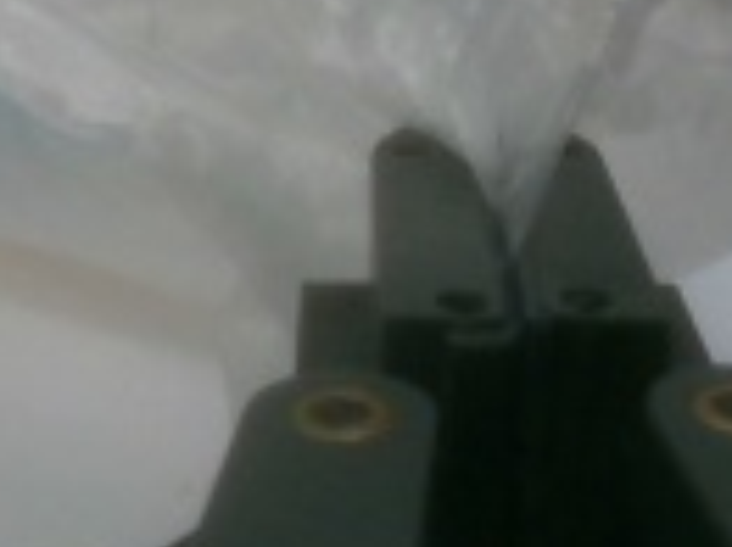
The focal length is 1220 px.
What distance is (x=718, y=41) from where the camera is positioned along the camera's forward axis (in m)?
0.141

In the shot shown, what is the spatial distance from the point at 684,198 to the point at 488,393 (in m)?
0.081

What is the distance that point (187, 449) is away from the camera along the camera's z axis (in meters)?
0.296

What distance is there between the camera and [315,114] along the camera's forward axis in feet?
0.483

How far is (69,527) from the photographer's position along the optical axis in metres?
0.280

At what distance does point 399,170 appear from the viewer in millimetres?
122

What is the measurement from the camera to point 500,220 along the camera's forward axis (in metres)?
0.112

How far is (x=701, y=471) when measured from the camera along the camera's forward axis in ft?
0.227

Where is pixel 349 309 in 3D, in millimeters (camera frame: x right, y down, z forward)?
(-1, 3, 92)

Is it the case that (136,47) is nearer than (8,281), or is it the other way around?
(136,47)

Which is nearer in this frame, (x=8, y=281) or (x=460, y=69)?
(x=460, y=69)

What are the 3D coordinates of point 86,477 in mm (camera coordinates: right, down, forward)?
(-65, 47, 290)

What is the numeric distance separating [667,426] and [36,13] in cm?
11.6

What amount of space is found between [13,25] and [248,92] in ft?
0.118

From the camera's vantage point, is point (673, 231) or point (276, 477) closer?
point (276, 477)

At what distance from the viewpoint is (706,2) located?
13.8 centimetres
